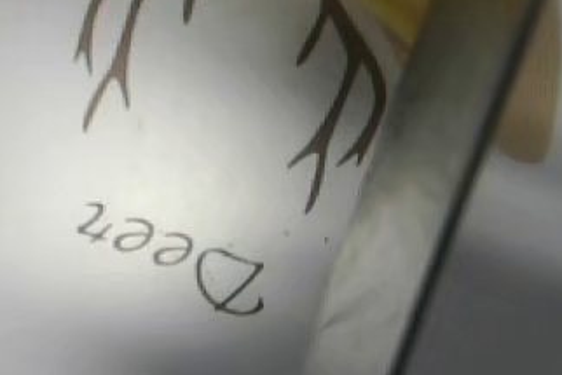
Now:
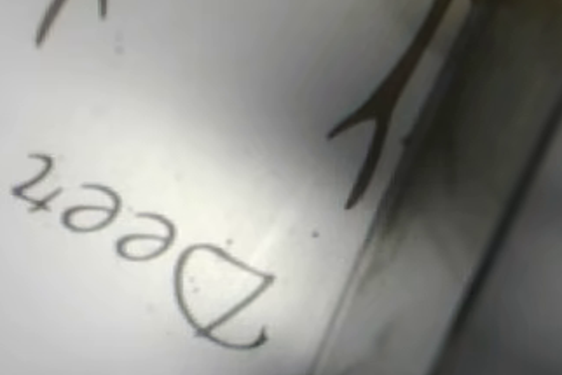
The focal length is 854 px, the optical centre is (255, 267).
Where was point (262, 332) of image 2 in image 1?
[259, 301]
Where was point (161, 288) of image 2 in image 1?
[188, 281]
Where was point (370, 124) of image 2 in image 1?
[315, 156]
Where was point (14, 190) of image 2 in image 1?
[79, 229]
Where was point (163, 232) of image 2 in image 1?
[184, 244]
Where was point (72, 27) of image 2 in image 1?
[106, 116]
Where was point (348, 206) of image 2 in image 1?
[306, 212]
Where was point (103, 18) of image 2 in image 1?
[128, 108]
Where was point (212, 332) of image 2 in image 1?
[225, 305]
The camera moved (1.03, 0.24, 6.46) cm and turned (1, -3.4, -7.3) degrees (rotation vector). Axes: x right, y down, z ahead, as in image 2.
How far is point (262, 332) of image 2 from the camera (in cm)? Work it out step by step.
Same point in image 1: (259, 301)
Lens distortion: small
Without the rotation = (259, 301) rotated by (-1, 3.4, 7.3) degrees = (304, 319)
Disparity in x = 304 − 262 = 42 px
Pixels from centre = 304 − 255 = 49 px
Depth = (focal length × move right − pixels from centre × move ahead) / disparity = (854 × 1.03 − 49 × 6.46) / 42 = (879.62 − 316.54) / 42 = 563.08 / 42 = 13.4 cm
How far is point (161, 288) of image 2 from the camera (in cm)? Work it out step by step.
Same point in image 1: (188, 281)
Lens distortion: small
Without the rotation = (188, 281) rotated by (-1, 3.4, 7.3) degrees = (236, 290)
Disparity in x = 236 − 161 = 75 px
Pixels from centre = 236 − 255 = -19 px
Depth = (focal length × move right − pixels from centre × move ahead) / disparity = (854 × 1.03 − (-19) × 6.46) / 75 = (879.62 − (-122.74)) / 75 = 1002.36 / 75 = 13.4 cm
